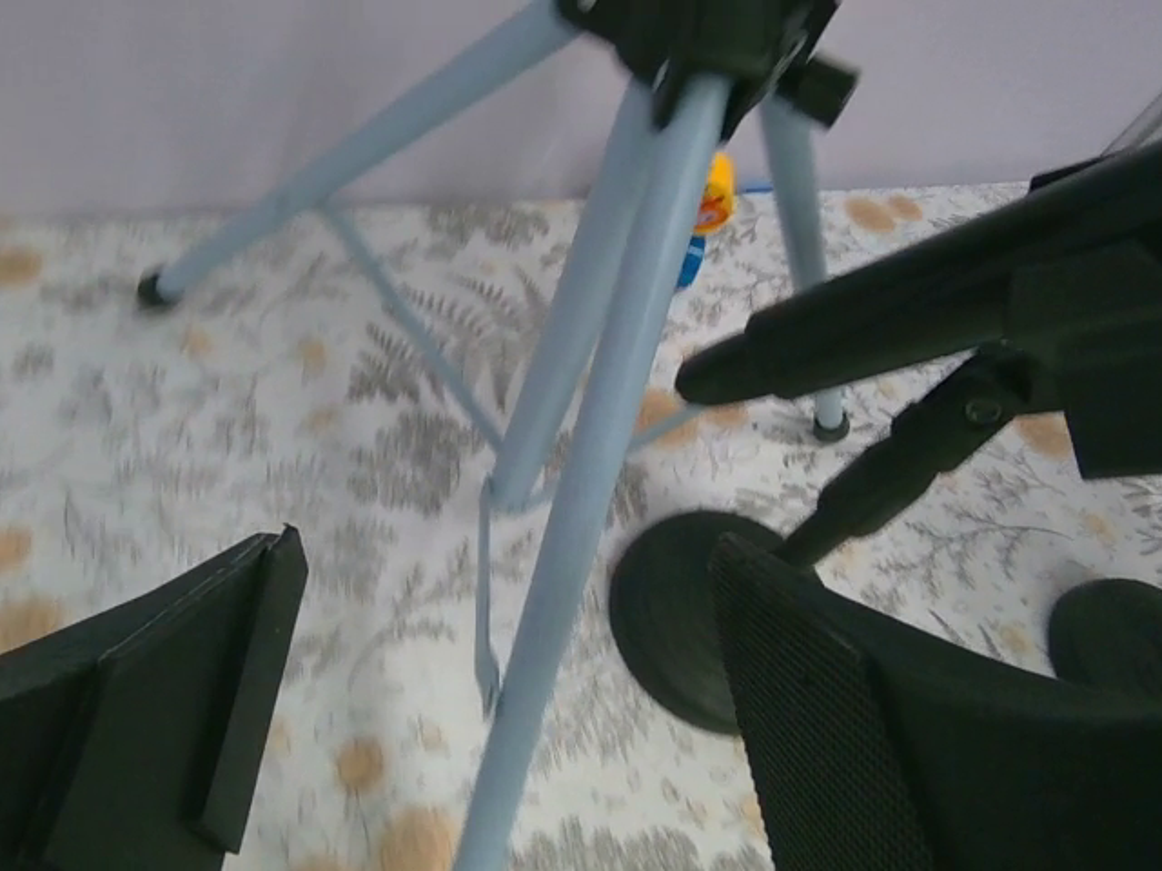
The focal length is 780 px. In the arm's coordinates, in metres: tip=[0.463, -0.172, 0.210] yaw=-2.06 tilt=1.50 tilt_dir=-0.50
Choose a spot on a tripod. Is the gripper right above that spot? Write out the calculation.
Tripod: pixel (716, 55)
Going straight down, the gripper lands at: (398, 779)
Gap right in the picture ≈ 0.031 m
Gap up in the picture ≈ 0.079 m
Picture right, in the arm's axes = (cos(yaw), sin(yaw)) = (cos(-2.06), sin(-2.06)) = (-0.470, -0.883)
Picture up, in the arm's axes = (-sin(yaw), cos(yaw)) = (0.883, -0.470)
Move = gap right × picture right + gap up × picture up = 0.031 × (-0.470, -0.883) + 0.079 × (0.883, -0.470) = (0.055, -0.065) m
Target = tip + move = (0.463, -0.172) + (0.055, -0.065) = (0.518, -0.237) m
Distance to move = √(0.055² + (-0.065)²) = 0.085 m
Lined up (within 0.02 m)? 0.085 ≥ 0.02, so no
